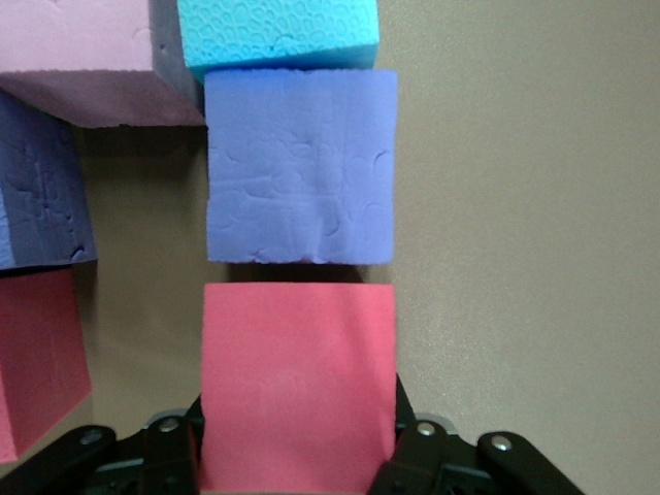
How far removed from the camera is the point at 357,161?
0.402 ft

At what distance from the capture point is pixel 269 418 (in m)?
0.118

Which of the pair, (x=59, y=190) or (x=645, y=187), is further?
(x=645, y=187)

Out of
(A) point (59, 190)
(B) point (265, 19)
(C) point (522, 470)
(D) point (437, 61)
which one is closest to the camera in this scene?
(C) point (522, 470)

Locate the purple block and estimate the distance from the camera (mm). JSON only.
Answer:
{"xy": [301, 165], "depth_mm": 123}

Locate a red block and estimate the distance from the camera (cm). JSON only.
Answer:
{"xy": [297, 386], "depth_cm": 12.0}

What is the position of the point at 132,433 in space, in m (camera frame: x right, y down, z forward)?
(-0.095, 0.086, 0.188)

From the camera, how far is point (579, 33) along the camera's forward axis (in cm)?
17.7

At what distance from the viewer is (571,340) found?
184mm

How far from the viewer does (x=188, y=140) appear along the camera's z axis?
0.591 ft

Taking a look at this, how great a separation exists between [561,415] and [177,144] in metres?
0.217

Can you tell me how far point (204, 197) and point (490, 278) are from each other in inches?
5.34

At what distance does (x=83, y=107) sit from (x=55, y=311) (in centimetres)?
8.3

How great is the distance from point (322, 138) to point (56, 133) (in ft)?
0.386

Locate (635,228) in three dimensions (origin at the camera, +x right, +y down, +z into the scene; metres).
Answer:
(0.139, -0.011, 0.182)

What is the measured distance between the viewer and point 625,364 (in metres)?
0.185

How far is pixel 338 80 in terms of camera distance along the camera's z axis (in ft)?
0.400

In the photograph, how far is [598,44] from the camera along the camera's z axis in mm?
177

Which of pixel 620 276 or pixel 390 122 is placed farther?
pixel 620 276
